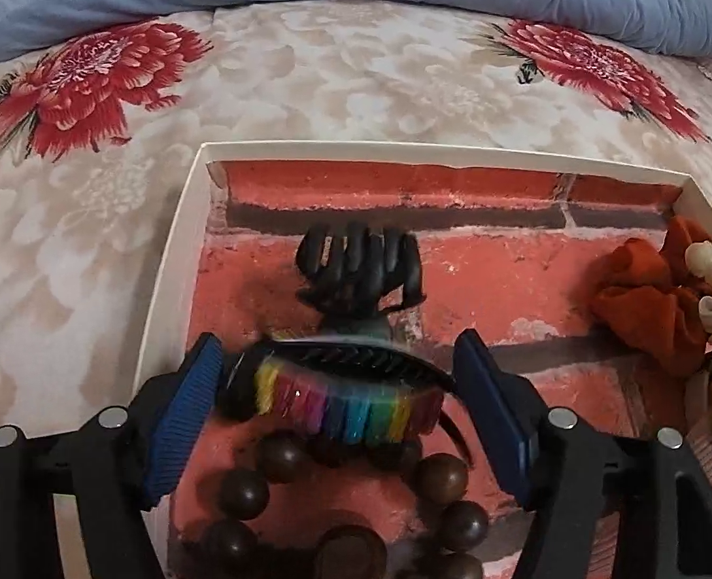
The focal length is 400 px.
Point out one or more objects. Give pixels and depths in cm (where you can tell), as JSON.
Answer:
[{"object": "floral bedspread", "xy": [10, 245], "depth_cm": 17.5}, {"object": "brown bead bracelet", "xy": [344, 546]}, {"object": "blurred rainbow hair clip", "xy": [337, 399], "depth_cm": 11.4}, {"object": "white box", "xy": [170, 271], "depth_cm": 14.6}]

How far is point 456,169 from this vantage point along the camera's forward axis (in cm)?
20.5

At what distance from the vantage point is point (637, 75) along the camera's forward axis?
0.38m

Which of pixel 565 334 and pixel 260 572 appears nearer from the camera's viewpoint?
pixel 260 572

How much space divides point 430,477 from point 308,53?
33.2cm

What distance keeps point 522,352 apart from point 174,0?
19.64 inches

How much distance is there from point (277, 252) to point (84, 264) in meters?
0.10

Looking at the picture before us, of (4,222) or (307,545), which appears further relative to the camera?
(4,222)

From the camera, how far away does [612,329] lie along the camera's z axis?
16.7cm

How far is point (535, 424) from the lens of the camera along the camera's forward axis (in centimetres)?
7.6

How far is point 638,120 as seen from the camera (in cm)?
29.4

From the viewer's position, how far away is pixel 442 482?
0.406ft

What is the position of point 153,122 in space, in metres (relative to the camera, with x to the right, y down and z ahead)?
(-0.148, -0.119, 0.250)

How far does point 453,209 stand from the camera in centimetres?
21.2

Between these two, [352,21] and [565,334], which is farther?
[352,21]

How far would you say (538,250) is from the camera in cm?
20.3

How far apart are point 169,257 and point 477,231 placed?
0.493ft

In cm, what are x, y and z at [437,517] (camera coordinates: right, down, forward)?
(3.0, 8.4, 12.9)
